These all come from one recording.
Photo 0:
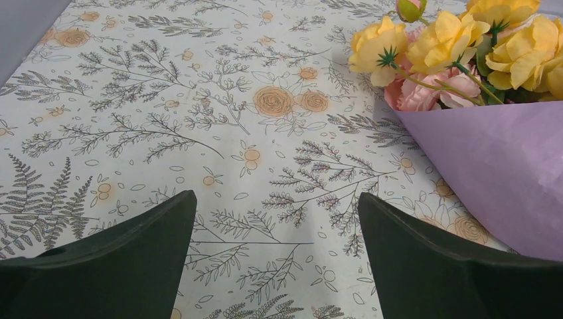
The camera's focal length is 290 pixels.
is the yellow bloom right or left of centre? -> right
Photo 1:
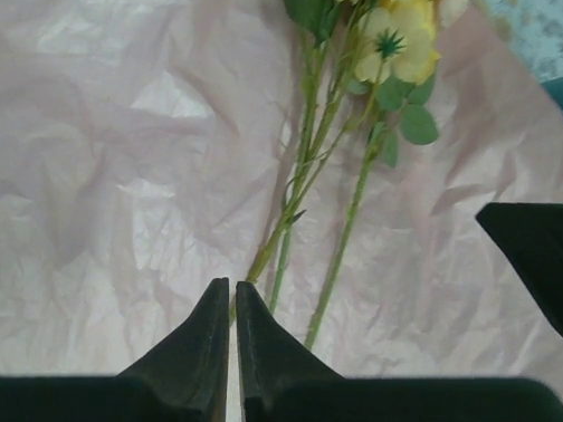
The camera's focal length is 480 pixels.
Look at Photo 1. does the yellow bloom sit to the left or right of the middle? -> right
